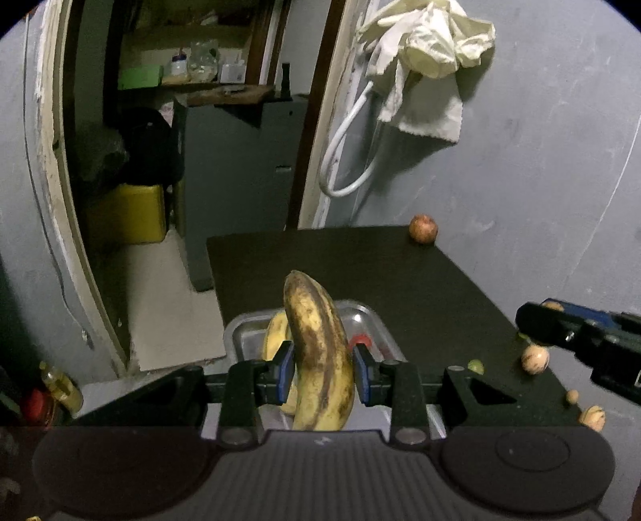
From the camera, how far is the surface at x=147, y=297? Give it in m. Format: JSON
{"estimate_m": 1.256}
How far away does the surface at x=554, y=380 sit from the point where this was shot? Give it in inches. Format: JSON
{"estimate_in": 15.3}
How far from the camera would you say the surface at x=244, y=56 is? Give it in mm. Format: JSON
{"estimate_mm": 1442}
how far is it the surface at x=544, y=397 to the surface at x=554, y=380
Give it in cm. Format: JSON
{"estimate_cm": 6.2}
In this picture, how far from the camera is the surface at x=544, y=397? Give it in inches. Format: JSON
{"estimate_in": 14.0}
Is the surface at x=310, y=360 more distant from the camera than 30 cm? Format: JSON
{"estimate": false}
